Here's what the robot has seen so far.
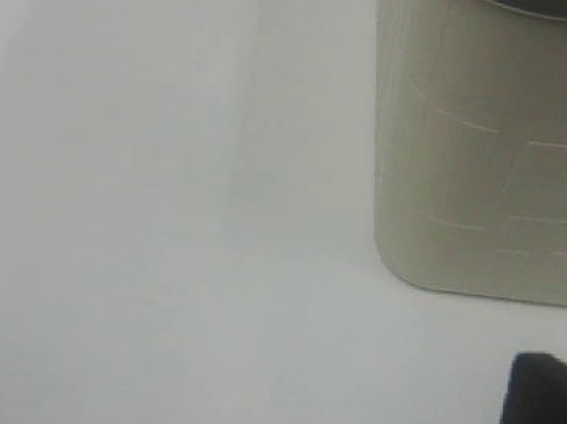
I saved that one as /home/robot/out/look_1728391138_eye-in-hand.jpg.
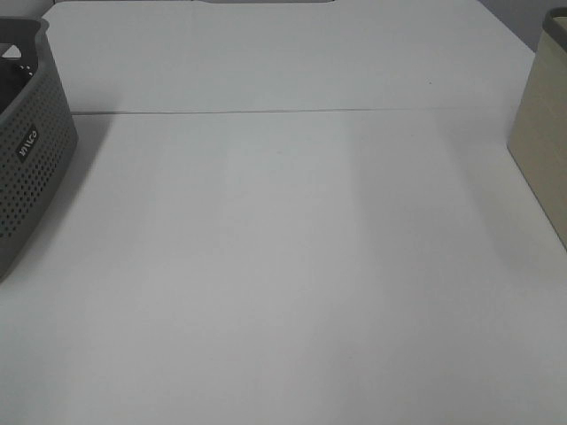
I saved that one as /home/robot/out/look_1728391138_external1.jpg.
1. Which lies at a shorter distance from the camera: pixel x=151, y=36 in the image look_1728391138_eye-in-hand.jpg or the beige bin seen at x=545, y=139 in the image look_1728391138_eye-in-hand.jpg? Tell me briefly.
The beige bin seen at x=545, y=139 in the image look_1728391138_eye-in-hand.jpg is nearer the lens.
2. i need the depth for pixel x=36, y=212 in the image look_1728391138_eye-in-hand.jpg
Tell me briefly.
It's roughly 16.8 inches from the lens.
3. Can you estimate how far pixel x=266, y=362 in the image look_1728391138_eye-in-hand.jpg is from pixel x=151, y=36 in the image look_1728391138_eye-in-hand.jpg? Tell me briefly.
Somewhere around 10.1 inches.
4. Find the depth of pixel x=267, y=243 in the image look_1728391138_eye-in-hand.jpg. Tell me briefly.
Around 16.7 inches.
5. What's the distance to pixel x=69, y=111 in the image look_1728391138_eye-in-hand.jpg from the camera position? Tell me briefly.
Its depth is about 18.8 inches.
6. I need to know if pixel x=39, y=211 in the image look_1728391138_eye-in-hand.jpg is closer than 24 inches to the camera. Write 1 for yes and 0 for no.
1
